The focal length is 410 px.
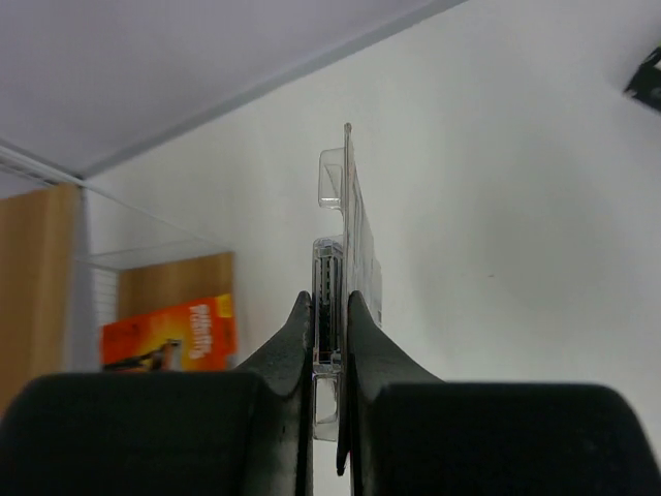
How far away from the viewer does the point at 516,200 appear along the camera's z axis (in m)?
0.456

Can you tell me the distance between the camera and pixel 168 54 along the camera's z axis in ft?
1.726

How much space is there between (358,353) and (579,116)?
1.608ft

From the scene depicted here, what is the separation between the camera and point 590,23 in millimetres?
477

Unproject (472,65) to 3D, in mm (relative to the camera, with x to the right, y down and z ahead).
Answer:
(172, -233, 509)

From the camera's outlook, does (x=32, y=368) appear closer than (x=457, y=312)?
Yes

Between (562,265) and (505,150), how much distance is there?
14.7 centimetres

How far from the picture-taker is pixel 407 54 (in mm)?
541

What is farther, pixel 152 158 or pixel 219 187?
pixel 152 158

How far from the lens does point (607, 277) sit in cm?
41.2

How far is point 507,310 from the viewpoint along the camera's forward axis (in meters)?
0.433

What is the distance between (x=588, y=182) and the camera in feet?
1.438

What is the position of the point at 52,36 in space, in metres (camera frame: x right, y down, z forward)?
(-0.329, -0.247, 0.463)

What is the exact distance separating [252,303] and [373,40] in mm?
397

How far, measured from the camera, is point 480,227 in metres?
0.461

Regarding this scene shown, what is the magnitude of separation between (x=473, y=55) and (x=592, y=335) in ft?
1.185

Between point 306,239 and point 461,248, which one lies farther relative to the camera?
point 306,239
